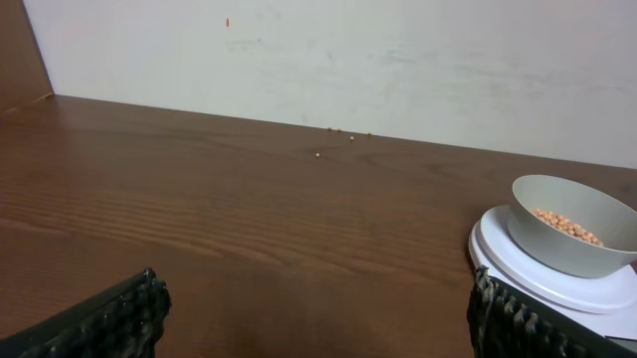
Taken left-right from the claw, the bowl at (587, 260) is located 22.5 centimeters to the right.
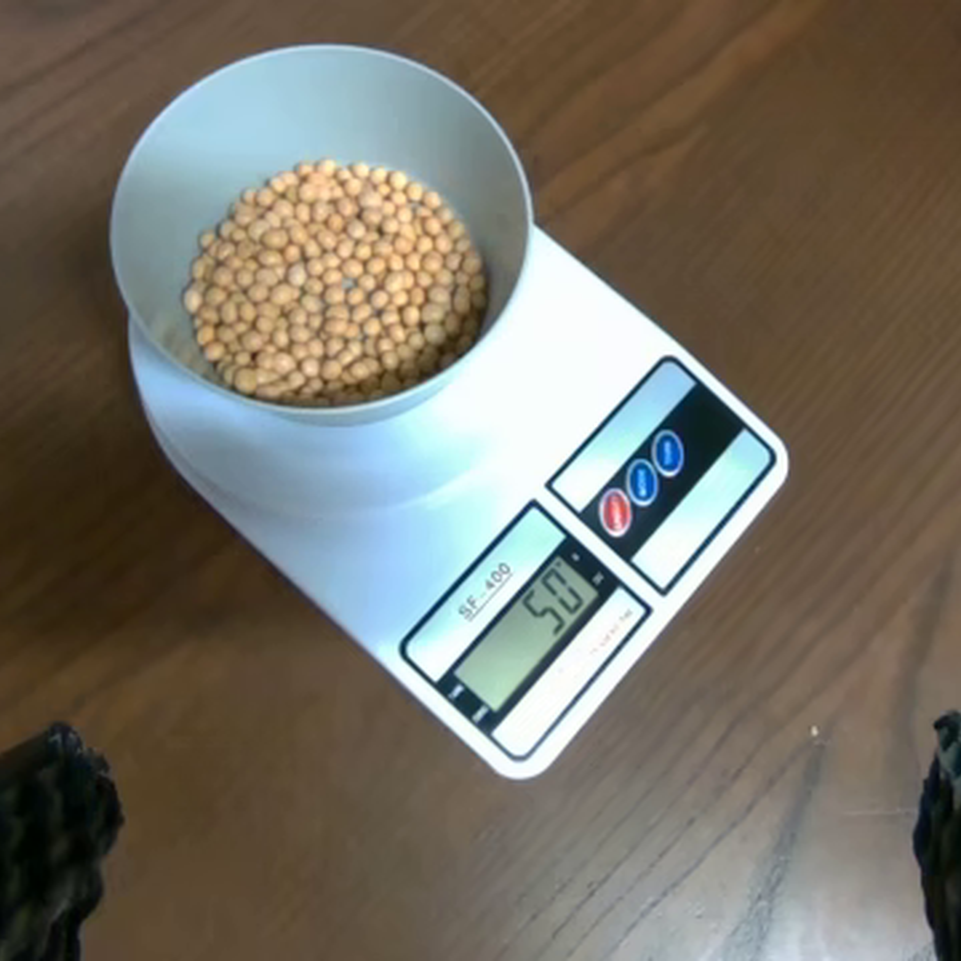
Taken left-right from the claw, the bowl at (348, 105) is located 5.5 centimeters to the left.
